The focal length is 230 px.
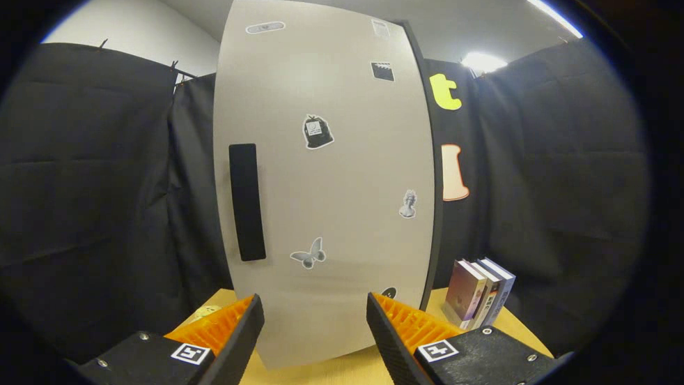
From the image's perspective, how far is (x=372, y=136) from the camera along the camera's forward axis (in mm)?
317

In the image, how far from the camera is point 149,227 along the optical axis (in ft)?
2.358

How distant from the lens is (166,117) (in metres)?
0.817

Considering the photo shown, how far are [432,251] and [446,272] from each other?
79.6 cm

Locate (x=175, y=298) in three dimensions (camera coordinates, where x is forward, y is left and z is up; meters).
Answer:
(0.744, 0.771, -0.573)

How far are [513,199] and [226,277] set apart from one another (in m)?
1.417

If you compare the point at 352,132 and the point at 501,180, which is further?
the point at 501,180

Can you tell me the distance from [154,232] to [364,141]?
99.0 cm

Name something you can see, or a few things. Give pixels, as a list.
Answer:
- black vertical handle (247, 201)
- tall pale grey cabinet (326, 178)

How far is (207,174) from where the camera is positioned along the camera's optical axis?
86.0cm

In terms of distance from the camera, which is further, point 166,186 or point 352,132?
point 166,186

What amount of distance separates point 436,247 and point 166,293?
1105 mm

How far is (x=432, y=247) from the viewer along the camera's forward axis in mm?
391

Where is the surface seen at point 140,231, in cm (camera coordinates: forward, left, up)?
(67.1, 84.7, -18.3)

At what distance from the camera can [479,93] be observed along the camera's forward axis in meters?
1.015

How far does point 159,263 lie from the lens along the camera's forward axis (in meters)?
0.724

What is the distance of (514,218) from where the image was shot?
2.858ft
